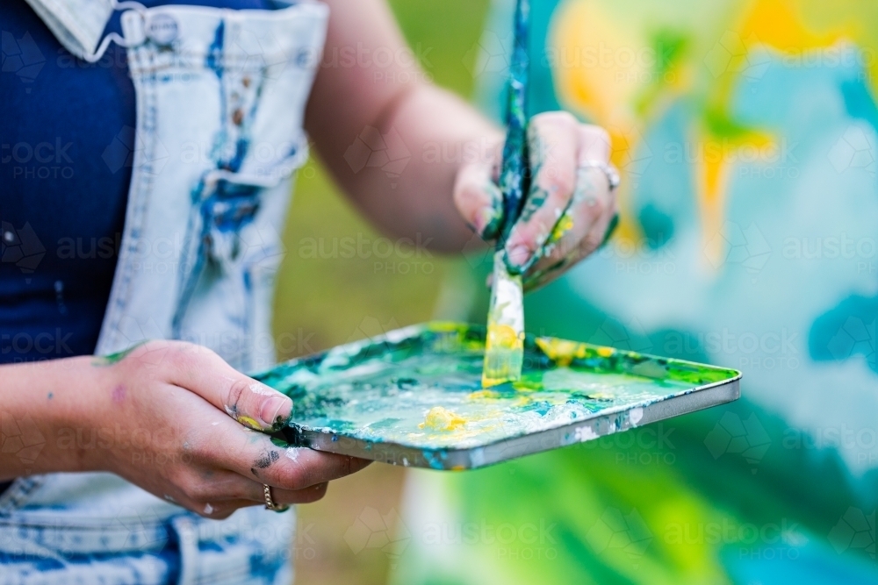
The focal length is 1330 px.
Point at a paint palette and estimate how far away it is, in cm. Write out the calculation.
Pixel: (468, 417)
Endpoints: (257, 378), (738, 388)
Apparent size = √((738 - 257)² + (388 - 378)²) = 481 px
Physical size ≈ 27.0 cm
Depth = focal length · physical size / apparent size = 1330 · 27.0 / 481 = 74.7 cm
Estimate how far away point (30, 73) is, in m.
0.745
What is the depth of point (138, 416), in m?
0.716
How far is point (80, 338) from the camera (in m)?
0.794
